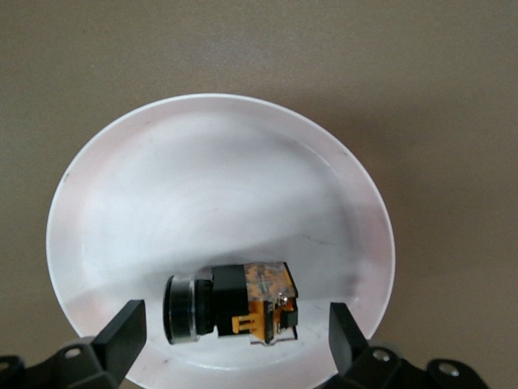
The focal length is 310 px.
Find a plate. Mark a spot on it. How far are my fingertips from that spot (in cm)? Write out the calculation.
Where the fingertips would meet: at (240, 309), depth: about 16.4 cm
Plate: at (197, 181), depth: about 17.2 cm
Forward = object depth - fingertip depth = 17.2 - 16.4 = 0.8 cm
Right of the fingertips: about -2.4 cm
Down from the fingertips: about -6.7 cm
Straight-line distance = sqrt(forward^2 + right^2 + down^2) = sqrt(0.8^2 + (-2.4)^2 + (-6.7)^2) = 7.2 cm
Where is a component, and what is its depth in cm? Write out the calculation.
Position in the image: (251, 297)
Opposite edges: (163, 303), (295, 303)
Apparent size = 295 - 163 = 132 px
Actual size: about 6.6 cm
Depth = focal length * actual size / apparent size = 310 * 6.6 / 132 = 15.5 cm
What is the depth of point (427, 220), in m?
0.176
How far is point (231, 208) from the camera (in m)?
0.176
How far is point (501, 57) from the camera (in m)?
0.151
